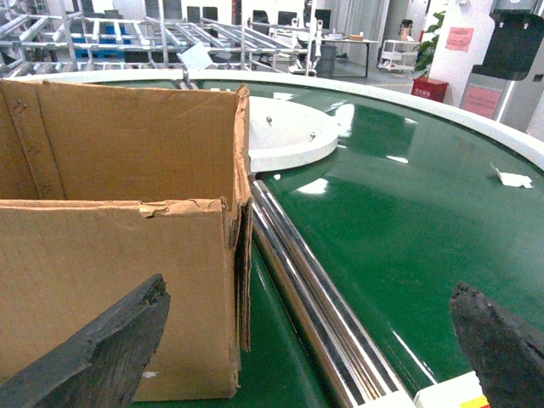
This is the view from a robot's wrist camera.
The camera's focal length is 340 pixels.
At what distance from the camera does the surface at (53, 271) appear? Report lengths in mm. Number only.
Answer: 200
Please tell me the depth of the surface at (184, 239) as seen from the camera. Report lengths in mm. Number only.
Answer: 191
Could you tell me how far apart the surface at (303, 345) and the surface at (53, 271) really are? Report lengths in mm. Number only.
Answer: 253
